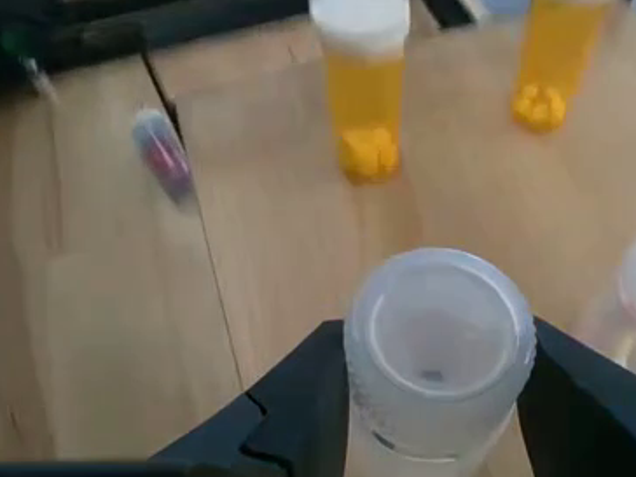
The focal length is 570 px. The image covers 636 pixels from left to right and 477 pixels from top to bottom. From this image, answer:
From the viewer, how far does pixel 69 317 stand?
346mm

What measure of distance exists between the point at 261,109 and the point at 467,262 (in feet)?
0.462

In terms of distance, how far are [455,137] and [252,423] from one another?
0.157m

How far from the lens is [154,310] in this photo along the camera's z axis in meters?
0.342

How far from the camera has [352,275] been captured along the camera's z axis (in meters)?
0.174

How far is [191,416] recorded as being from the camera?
30.5 centimetres

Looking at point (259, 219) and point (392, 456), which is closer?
point (392, 456)

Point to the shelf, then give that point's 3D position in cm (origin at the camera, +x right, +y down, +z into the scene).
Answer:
(283, 280), at (-1.0, 1.3, 17.5)

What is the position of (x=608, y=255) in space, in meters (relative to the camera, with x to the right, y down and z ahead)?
(0.091, 0.005, 0.168)

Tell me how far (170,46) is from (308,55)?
0.370 ft

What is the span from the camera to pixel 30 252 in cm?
37.4

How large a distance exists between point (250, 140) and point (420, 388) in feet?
0.464

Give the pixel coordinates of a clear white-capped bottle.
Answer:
(435,367)

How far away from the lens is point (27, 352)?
0.336m

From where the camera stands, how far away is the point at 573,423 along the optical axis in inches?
2.82

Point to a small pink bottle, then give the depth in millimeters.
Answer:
(161, 154), 390 millimeters

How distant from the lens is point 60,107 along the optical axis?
445 mm

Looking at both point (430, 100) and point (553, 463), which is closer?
point (553, 463)

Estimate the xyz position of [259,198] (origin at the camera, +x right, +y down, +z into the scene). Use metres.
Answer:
(-0.019, -0.013, 0.194)

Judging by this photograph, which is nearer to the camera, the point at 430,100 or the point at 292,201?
the point at 292,201
